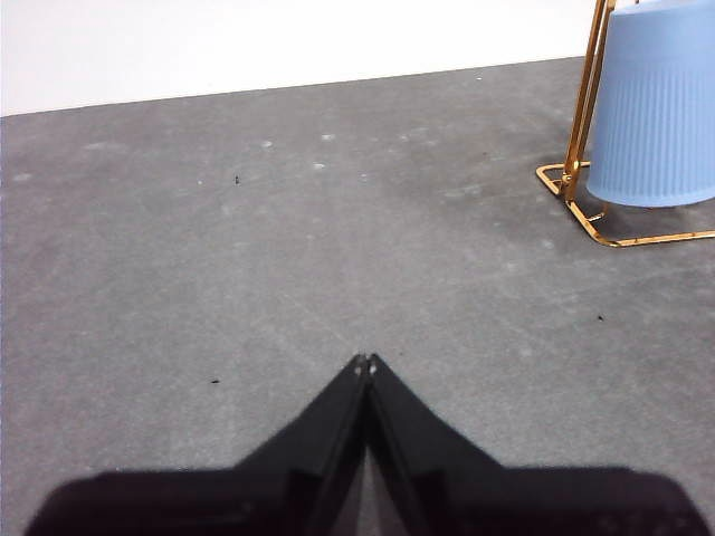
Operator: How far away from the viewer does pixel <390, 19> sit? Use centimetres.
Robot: Roughly 66.9 cm from the viewpoint.
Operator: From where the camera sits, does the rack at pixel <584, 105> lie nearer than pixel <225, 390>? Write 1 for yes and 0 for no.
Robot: 0
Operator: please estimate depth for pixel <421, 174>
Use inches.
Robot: Estimated at 17.9 in.
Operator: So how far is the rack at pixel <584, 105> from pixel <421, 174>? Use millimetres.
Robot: I get 142 mm.
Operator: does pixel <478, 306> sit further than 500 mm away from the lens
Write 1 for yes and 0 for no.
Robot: 0
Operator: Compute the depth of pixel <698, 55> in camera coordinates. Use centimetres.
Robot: 26.9 cm from the camera.
